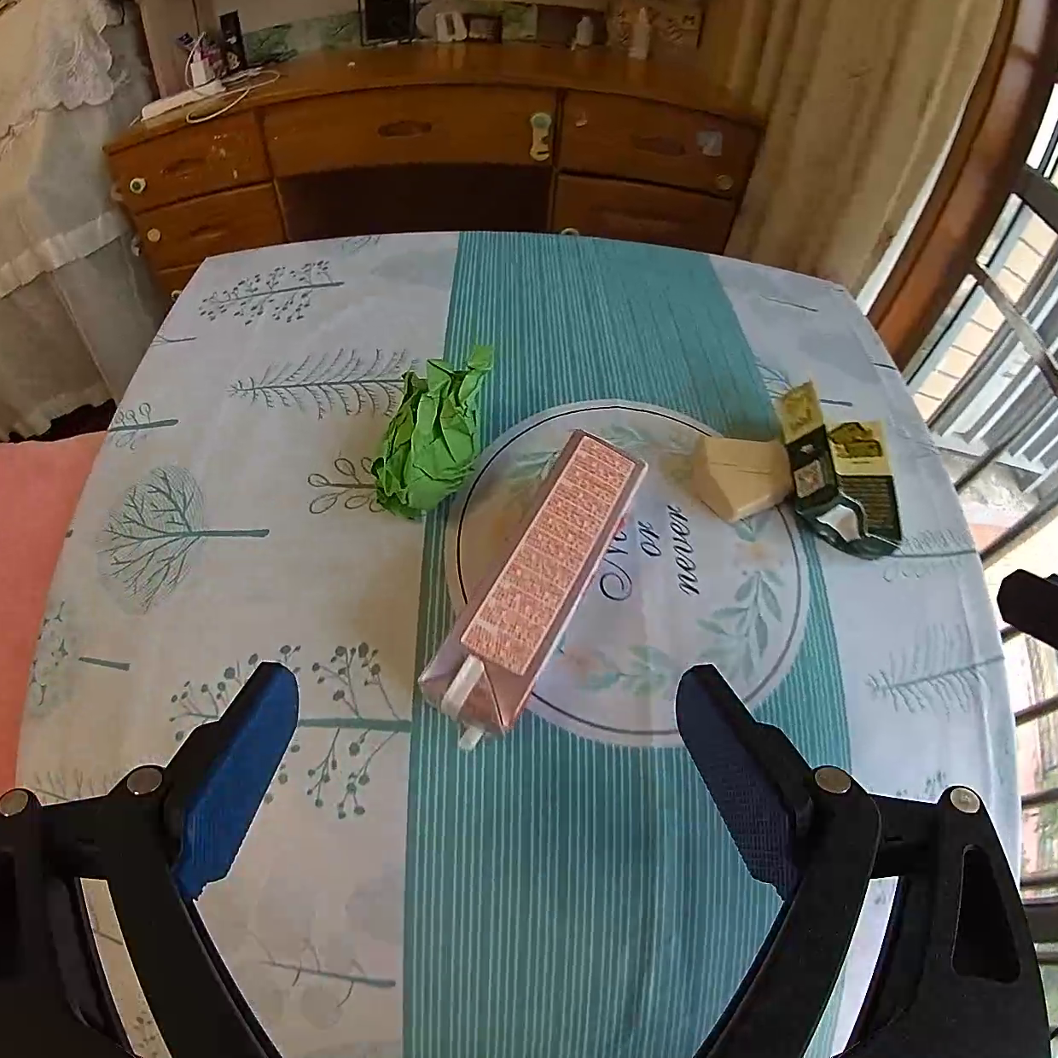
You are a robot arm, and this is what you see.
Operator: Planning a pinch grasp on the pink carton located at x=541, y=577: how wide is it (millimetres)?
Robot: 36 millimetres.
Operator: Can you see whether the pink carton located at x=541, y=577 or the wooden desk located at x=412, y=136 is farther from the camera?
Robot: The wooden desk.
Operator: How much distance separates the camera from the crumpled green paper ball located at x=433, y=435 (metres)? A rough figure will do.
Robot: 0.25 metres.
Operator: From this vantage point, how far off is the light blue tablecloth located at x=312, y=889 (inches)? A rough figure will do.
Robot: 7 inches.
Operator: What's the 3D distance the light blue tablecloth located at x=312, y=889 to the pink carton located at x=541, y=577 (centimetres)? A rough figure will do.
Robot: 17 centimetres.
